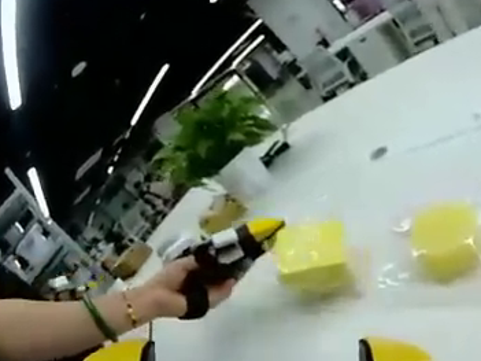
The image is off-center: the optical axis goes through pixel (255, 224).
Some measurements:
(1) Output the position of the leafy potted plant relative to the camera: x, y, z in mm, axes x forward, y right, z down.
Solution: (776, -103, -244)
